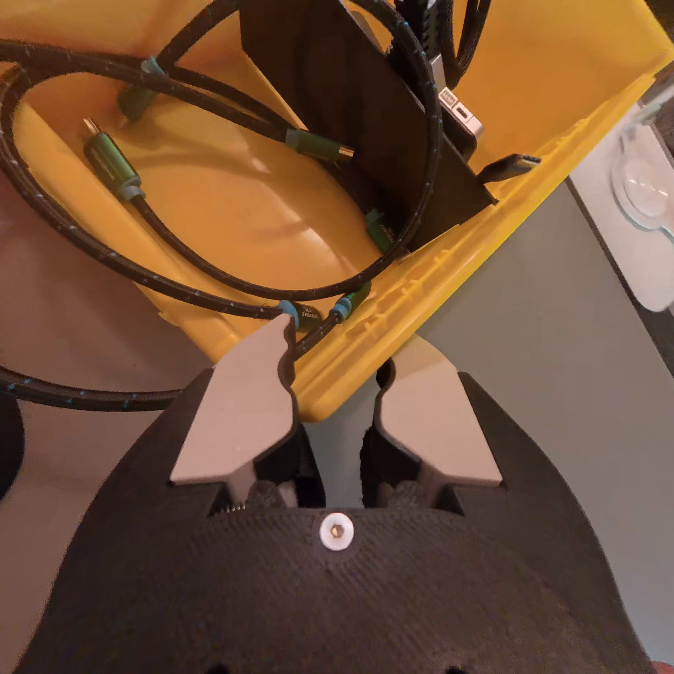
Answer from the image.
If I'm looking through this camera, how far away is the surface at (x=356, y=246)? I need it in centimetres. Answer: Roughly 20.3 centimetres
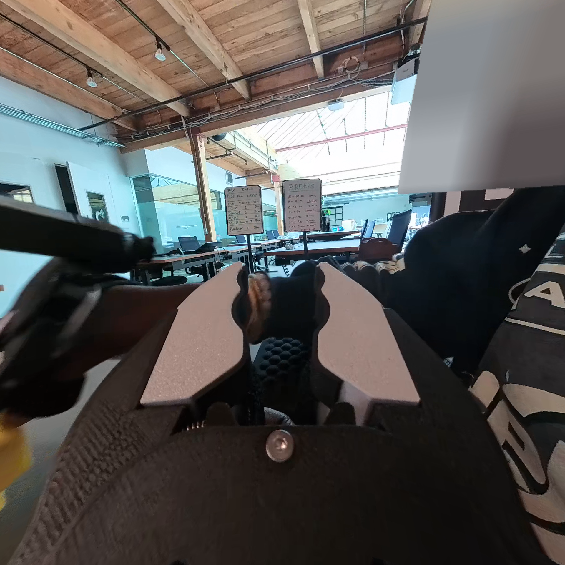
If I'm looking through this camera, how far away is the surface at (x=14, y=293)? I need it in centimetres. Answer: Roughly 352.3 centimetres
